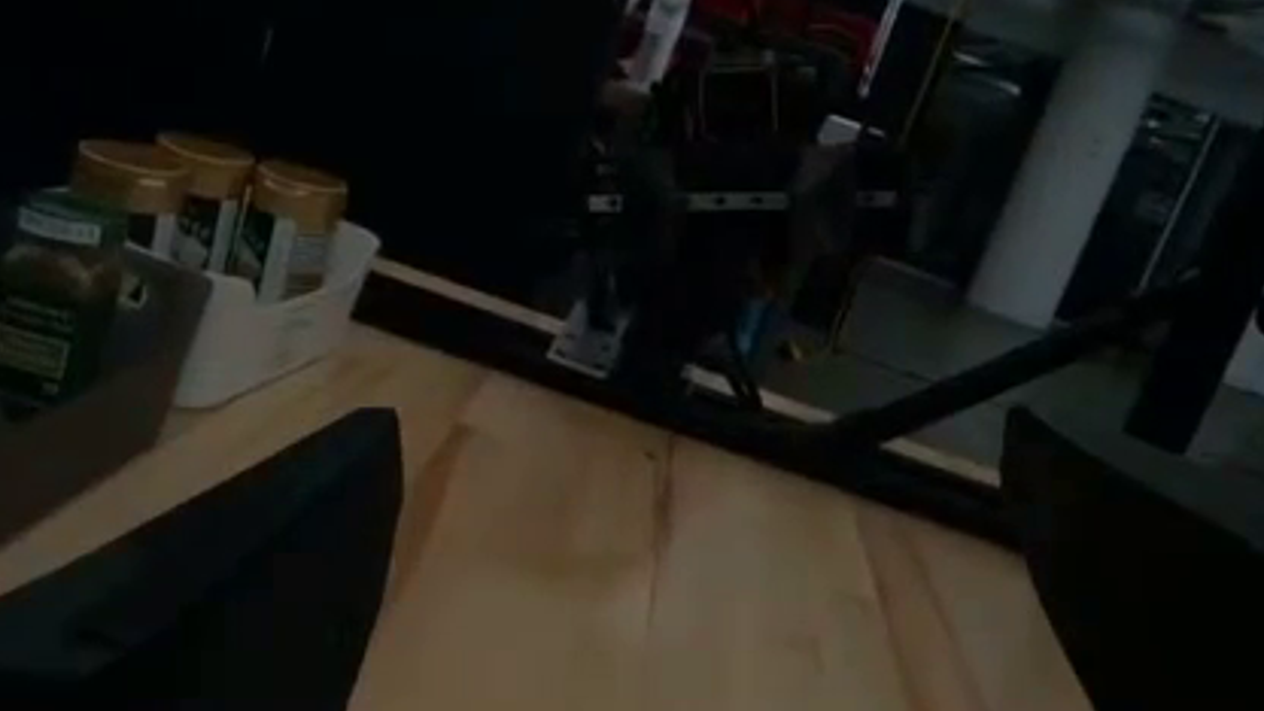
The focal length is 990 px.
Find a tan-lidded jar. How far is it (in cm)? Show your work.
Position in the image: (299, 195)
Opposite edges: (244, 224), (330, 247)
Size in the image = √((330 - 244)² + (247 - 224)²) = 89 px
Physical size ≈ 5.5 cm
Distance = focal length · physical size / size in the image = 990 · 5.5 / 89 = 61.2 cm
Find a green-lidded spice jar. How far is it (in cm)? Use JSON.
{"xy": [56, 278], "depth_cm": 50.4}
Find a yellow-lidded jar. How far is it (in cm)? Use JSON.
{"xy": [132, 177], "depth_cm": 52.5}
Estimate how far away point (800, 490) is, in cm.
71.2
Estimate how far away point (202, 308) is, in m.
0.50
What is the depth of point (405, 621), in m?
0.42
